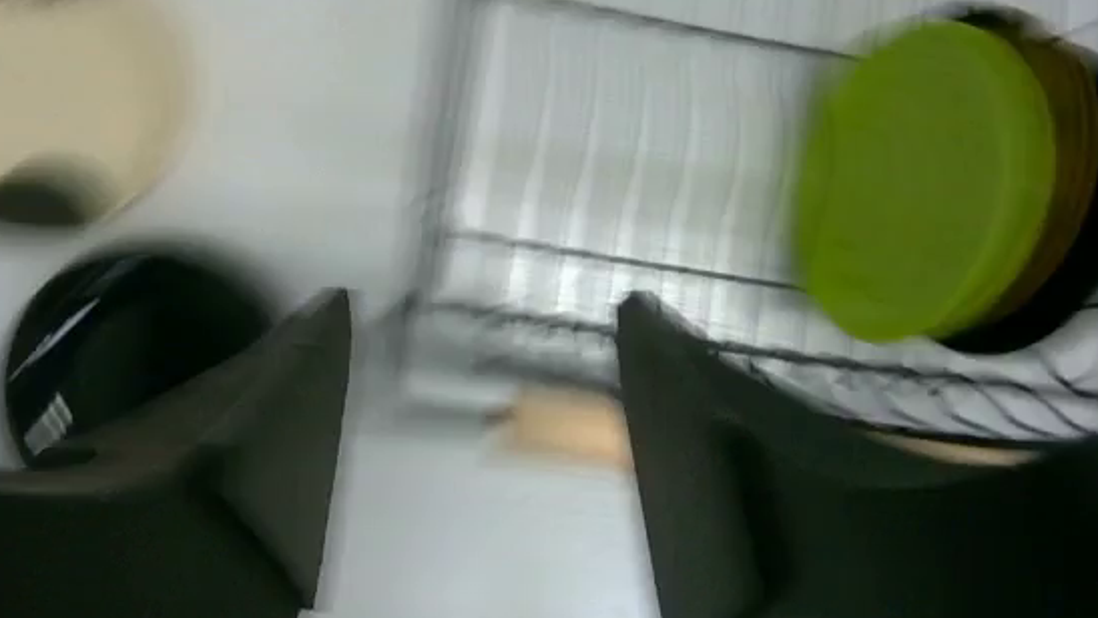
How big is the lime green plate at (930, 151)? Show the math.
Physical size: about 13.7 cm
Edges: (925, 23), (925, 334)
Size in the image = 334 - 23 = 311 px
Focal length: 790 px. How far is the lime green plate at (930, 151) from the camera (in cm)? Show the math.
Depth = focal length * physical size / size in the image = 790 * 13.7 / 311 = 34.8 cm
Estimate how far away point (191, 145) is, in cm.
40.8
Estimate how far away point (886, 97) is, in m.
0.37
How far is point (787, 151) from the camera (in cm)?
44.1
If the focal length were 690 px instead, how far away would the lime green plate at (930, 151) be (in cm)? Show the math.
Depth = focal length * physical size / size in the image = 690 * 13.7 / 311 = 30.4 cm
